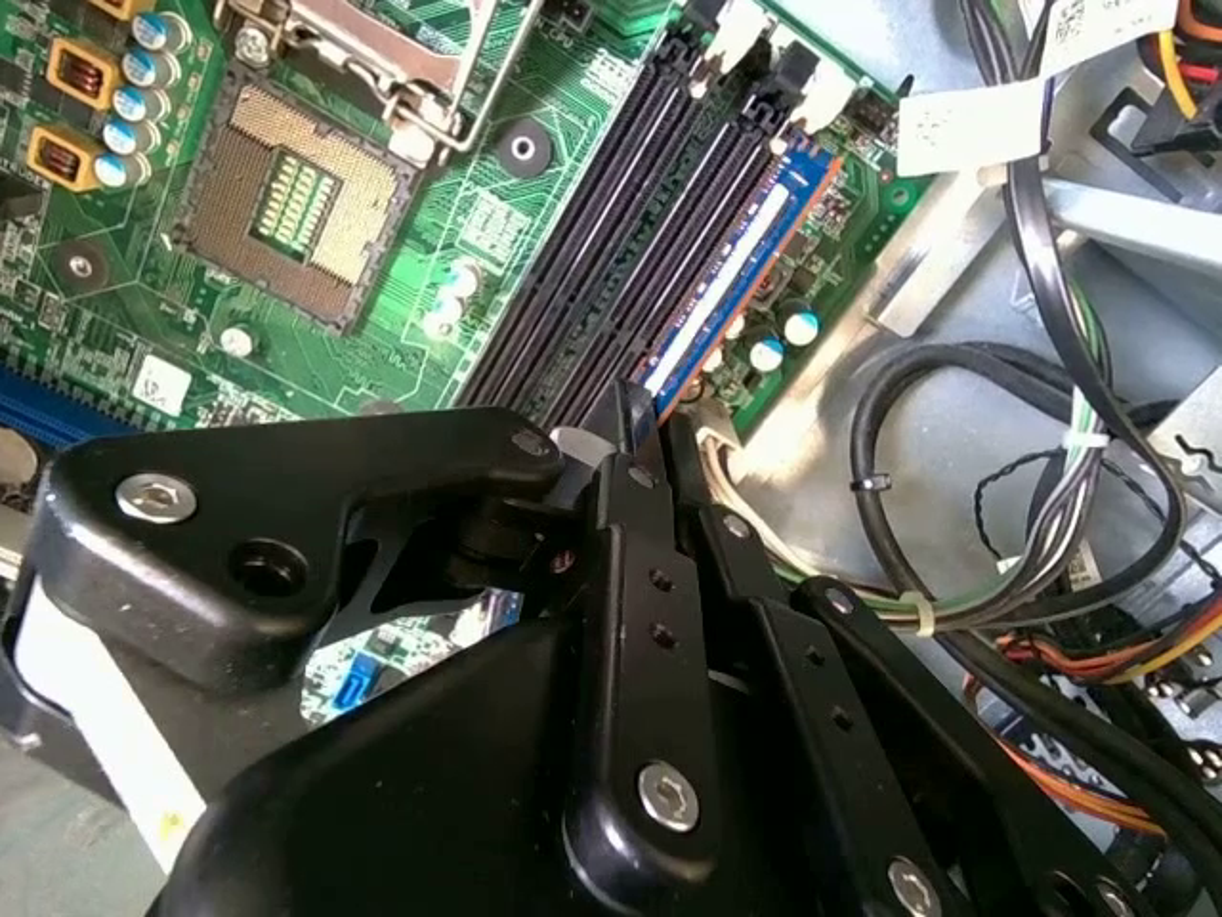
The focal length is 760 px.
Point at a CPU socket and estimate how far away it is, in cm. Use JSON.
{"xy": [289, 201], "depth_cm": 16.6}
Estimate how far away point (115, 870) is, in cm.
19.0
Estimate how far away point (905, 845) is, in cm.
6.8
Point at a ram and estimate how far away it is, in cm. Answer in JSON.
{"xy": [747, 277], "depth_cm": 16.4}
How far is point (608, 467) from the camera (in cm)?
12.0
